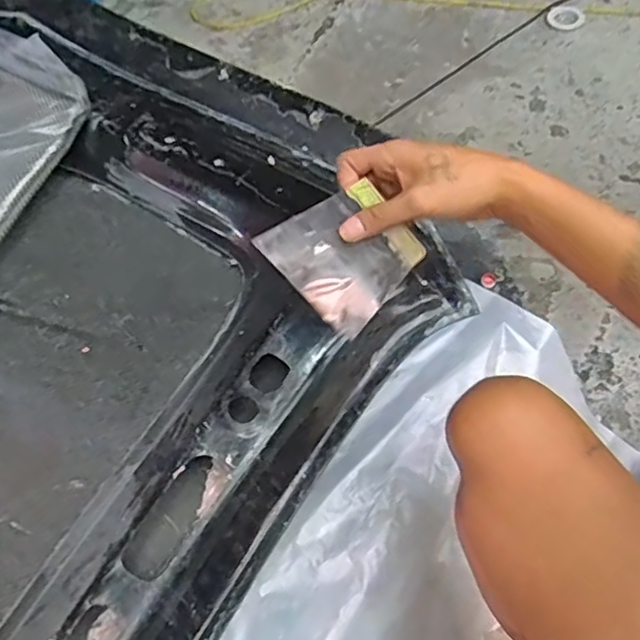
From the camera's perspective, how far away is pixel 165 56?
2.894ft

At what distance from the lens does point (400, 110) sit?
54.92 inches

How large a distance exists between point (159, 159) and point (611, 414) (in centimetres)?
76.0

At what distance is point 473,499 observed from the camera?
48.4 cm

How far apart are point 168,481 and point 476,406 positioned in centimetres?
32.8

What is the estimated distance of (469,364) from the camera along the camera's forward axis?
2.366 ft

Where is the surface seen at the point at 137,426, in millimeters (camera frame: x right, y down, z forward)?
(-203, 121, 707)

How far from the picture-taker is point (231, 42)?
163.2 cm

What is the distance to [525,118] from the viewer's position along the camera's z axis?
1.303 metres

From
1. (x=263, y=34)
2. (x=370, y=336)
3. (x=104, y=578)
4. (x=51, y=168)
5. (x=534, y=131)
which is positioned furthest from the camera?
(x=263, y=34)

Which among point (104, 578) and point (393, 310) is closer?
point (104, 578)

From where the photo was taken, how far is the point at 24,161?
788 mm

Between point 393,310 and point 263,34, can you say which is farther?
point 263,34

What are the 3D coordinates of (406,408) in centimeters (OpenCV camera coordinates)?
(10.5, 10.6, 70.3)

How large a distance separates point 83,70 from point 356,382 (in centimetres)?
57.6

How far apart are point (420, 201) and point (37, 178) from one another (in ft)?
1.805

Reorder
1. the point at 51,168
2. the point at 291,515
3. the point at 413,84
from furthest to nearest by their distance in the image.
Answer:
1. the point at 413,84
2. the point at 51,168
3. the point at 291,515

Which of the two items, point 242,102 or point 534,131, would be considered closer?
point 242,102

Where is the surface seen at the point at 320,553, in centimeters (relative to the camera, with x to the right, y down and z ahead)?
(0.2, 24.4, 62.1)

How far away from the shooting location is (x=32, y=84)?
811 millimetres

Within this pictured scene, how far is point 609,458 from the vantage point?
0.461 meters

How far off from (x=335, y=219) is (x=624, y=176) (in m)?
0.943

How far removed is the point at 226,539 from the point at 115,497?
0.415 feet
